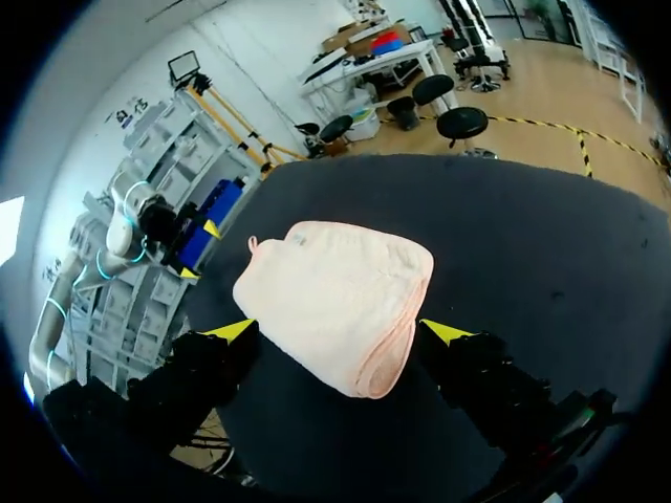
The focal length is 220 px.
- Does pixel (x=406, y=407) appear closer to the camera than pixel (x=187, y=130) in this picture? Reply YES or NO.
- YES.
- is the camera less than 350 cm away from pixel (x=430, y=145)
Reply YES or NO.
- YES.
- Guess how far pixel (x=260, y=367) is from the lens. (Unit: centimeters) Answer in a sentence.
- It's roughly 34.7 cm from the lens.
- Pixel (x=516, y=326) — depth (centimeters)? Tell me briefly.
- Maybe 16.7 cm.
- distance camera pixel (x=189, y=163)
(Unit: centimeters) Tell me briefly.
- Looks like 135.5 cm.
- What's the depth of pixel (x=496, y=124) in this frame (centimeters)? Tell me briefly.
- Estimated at 116.8 cm.
